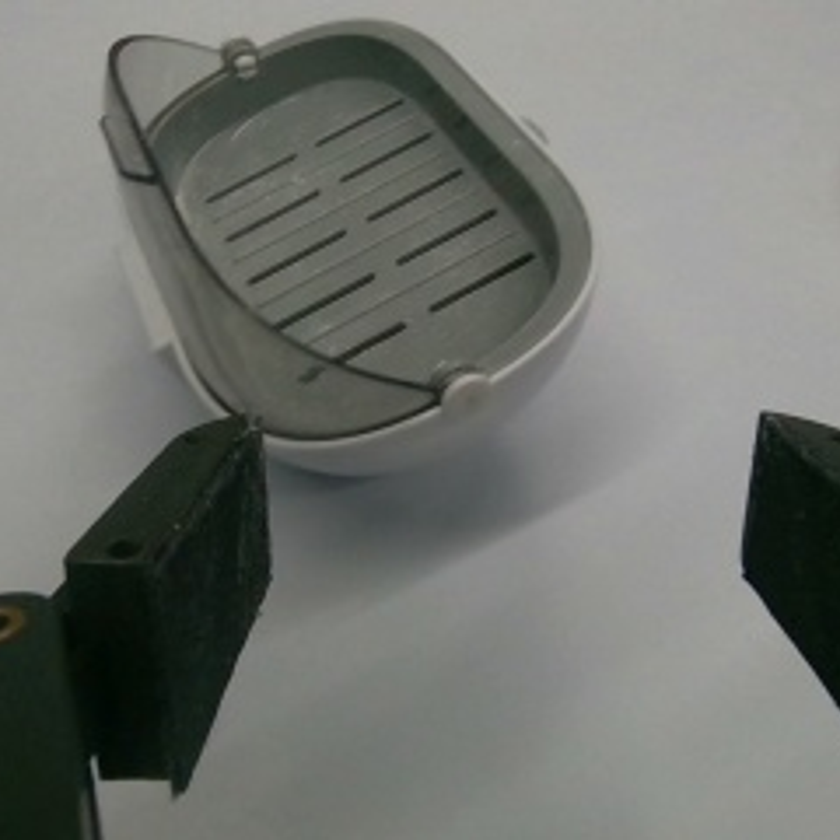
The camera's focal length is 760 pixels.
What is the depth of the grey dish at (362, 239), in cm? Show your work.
Physical size ~ 8.5 cm
Edges: (157, 289), (543, 152)
Size in the image = sqrt((543 - 157)**2 + (289 - 152)**2) = 410 px
Distance = focal length * physical size / size in the image = 760 * 8.5 / 410 = 15.8 cm
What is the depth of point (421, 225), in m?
0.165
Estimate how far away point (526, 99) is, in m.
0.272
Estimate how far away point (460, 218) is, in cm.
16.2
